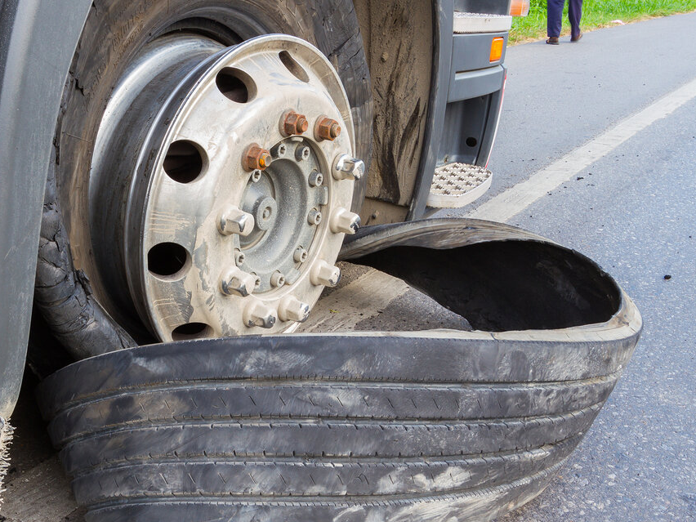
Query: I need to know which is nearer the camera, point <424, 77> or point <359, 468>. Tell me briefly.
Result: Closer: point <359, 468>
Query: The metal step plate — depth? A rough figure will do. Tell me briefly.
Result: 15 ft or so.
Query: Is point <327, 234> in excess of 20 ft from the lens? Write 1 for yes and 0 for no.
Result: 0
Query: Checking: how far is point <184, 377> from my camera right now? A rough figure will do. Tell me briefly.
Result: Maybe 9 ft.
